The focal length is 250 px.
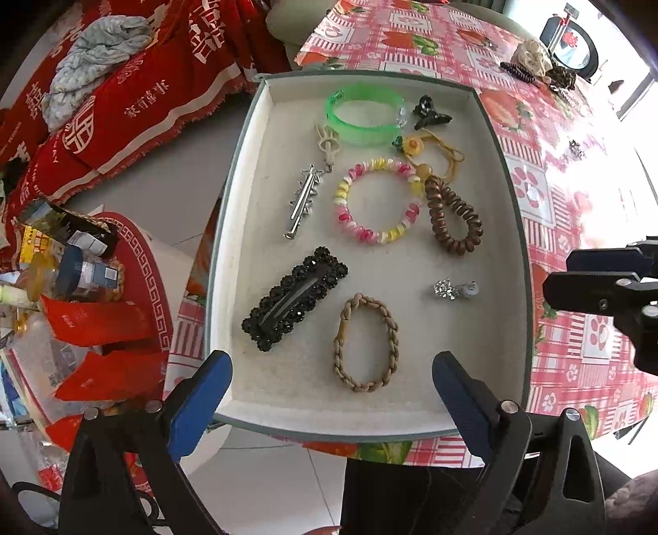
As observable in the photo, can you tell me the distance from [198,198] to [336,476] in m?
1.084

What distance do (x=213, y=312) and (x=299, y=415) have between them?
0.288 ft

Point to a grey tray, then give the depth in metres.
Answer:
(237,205), 0.172 metres

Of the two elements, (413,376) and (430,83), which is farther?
(430,83)

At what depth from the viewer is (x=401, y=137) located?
182 millimetres

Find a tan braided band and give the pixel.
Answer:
[390, 329]

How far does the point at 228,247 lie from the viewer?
0.537 ft

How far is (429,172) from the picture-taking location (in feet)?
0.568

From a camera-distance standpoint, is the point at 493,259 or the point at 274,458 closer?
the point at 493,259

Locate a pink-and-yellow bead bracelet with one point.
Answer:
[344,193]

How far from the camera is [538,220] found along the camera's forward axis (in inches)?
6.89

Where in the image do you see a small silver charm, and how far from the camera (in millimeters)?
(452, 289), 164 millimeters

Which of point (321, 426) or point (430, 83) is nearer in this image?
point (321, 426)

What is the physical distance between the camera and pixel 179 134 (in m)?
0.797

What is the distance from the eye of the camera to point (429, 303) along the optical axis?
0.164 meters

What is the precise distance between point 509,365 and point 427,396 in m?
0.066

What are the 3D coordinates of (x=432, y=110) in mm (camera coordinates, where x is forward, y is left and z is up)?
(179, -91, 155)

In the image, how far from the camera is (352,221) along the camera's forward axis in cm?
17.2

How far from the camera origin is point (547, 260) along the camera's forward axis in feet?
0.552

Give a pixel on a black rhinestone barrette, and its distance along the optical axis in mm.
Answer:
[293,298], 165 mm

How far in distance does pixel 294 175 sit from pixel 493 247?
16.8 cm

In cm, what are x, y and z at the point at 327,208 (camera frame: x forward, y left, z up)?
(18.2, 0.3, 5.4)

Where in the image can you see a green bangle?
(364, 115)
